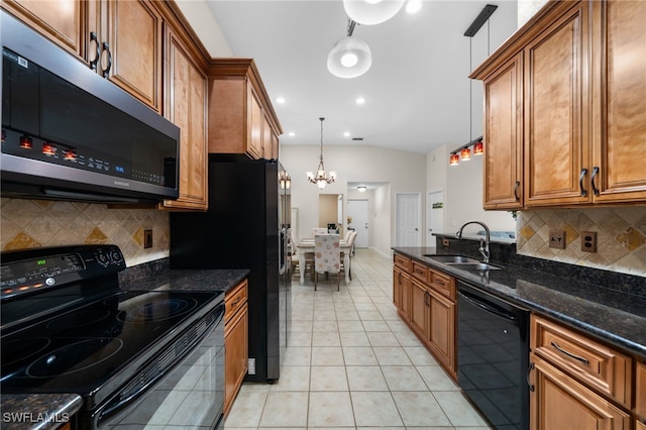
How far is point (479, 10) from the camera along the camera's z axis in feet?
8.46

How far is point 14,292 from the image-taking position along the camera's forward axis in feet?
3.11

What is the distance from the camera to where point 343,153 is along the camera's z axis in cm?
739

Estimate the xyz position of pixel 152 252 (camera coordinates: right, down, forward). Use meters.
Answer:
(-1.22, 0.27, 1.81)

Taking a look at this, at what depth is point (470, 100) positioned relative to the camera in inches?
172

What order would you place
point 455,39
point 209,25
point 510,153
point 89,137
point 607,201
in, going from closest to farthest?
1. point 89,137
2. point 607,201
3. point 510,153
4. point 209,25
5. point 455,39

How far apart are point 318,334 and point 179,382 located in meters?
2.00

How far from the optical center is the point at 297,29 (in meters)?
2.87

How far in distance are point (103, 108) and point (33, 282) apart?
2.49 feet

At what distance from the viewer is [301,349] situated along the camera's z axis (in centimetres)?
248

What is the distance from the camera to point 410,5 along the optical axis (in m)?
2.29

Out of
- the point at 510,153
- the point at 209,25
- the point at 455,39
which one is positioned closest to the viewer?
the point at 510,153

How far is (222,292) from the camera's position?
1.40 m

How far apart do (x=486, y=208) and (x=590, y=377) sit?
135 cm

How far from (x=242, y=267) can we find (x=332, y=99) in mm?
3664

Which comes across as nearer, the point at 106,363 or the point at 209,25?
the point at 106,363

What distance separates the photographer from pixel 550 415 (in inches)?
44.6

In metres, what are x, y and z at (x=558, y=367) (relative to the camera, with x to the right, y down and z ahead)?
(1.03, 0.67, 1.11)

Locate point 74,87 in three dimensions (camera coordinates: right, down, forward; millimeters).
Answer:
(-814, -418, 827)

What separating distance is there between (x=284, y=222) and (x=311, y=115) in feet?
11.7

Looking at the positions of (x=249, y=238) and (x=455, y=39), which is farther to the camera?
(x=455, y=39)

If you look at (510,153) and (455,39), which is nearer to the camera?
(510,153)

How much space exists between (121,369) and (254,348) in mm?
1369
